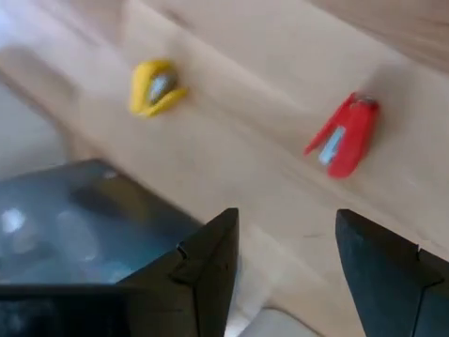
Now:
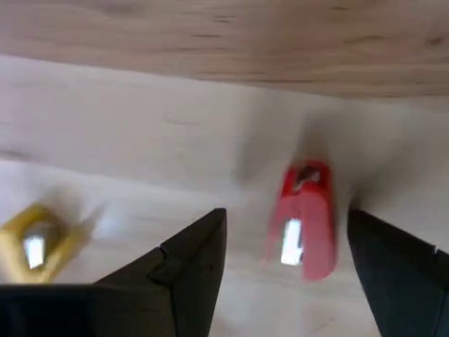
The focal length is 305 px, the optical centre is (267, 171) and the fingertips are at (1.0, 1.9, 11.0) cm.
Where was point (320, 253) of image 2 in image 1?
[347, 160]
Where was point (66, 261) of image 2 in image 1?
[168, 106]
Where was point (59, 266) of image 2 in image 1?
[165, 106]
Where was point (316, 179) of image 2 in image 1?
[368, 106]
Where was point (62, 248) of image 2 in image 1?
[171, 95]
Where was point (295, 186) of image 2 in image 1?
[353, 106]
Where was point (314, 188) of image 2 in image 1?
[364, 111]
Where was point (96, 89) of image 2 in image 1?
out of view
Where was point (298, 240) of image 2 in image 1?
[335, 146]
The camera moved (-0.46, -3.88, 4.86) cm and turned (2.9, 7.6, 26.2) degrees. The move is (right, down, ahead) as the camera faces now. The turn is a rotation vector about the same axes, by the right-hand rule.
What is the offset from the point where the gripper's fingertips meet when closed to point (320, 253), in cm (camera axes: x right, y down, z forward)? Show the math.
In image 1: (347, 160)
Lens distortion: small
Without the rotation = (347, 160) rotated by (-2.9, -7.6, -26.2) degrees = (297, 151)
Disparity in y = 151 - 253 = -102 px
Pixels from centre = 151 - 171 = -20 px
Depth = (focal length * move down - pixels from centre * move ahead) / disparity = (305 * (-3.88) - (-20) * 4.86) / (-102) = (-1183.4 - (-97.2)) / (-102) = -1086.2 / (-102) = 10.6 cm
Right of the camera = (x - centre x) * depth / focal length = (320 - 267) * 10.6 / 305 = 1.8 cm
Down from the camera = (y - centre y) * depth / focal length = (253 - 171) * 10.6 / 305 = 2.8 cm
Offset = (right, down, depth) - fingertips = (1.8, 2.8, 10.6) - (1.0, 1.9, 11.0) = (0.8, 0.9, -0.4) cm
If I closed now, would that point be between the fingertips? yes
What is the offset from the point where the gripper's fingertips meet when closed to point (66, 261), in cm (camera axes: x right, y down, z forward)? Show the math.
In image 1: (168, 106)
Lens distortion: small
Without the rotation = (168, 106) rotated by (-2.9, -7.6, -26.2) degrees = (107, 180)
Disparity in y = 180 - 261 = -81 px
Pixels from centre = 180 - 171 = 9 px
Depth = (focal length * move down - pixels from centre * move ahead) / disparity = (305 * (-3.88) - 9 * 4.86) / (-81) = (-1183.4 - 43.74) / (-81) = -1227.14 / (-81) = 15.1 cm
Right of the camera: about -10.1 cm
Down from the camera: about 4.5 cm
Offset = (right, down, depth) - fingertips = (-10.1, 4.5, 15.1) - (1.0, 1.9, 11.0) = (-11.1, 2.6, 4.1) cm
If I closed now, would that point be between the fingertips? no
